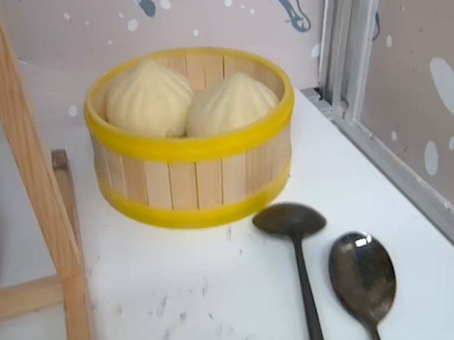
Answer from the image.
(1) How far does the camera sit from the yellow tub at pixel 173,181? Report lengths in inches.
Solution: 12.1
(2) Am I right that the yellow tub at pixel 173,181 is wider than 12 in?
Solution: No
